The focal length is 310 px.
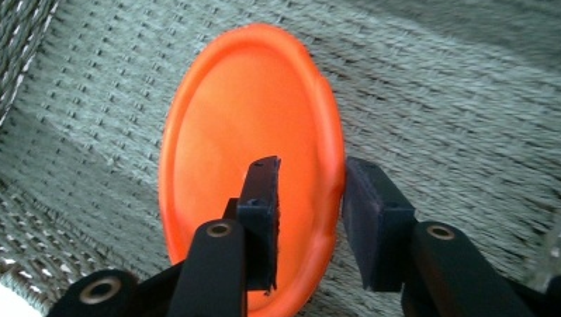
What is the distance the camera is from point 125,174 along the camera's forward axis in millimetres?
222

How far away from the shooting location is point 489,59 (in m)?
0.17

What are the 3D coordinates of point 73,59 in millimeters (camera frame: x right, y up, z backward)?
(-166, 80, -243)

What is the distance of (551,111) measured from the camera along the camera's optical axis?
15.7 centimetres

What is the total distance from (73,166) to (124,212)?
0.06 metres

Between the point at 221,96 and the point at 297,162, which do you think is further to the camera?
the point at 221,96

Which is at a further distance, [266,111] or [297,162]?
[266,111]

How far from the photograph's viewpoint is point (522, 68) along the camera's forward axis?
6.36 inches

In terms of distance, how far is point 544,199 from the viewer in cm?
15.4

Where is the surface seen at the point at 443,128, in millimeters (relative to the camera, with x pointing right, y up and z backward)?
(91, 17, -171)

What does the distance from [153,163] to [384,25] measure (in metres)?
0.18

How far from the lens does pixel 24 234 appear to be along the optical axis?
0.20 m

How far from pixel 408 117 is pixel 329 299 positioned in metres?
0.12

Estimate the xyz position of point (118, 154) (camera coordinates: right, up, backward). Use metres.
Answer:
(-0.119, 0.003, -0.225)

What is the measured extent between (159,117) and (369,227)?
185 mm

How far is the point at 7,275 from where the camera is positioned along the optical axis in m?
0.16

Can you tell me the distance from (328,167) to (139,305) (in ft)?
0.21

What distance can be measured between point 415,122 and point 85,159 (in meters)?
0.23

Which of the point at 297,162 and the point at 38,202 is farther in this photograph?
the point at 38,202

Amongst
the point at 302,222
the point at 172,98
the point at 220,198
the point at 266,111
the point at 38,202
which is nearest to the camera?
the point at 302,222

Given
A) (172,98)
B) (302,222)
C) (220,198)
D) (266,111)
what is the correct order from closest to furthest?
(302,222) < (266,111) < (220,198) < (172,98)

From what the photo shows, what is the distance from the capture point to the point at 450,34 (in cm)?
17.2

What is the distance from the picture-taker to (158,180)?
215mm
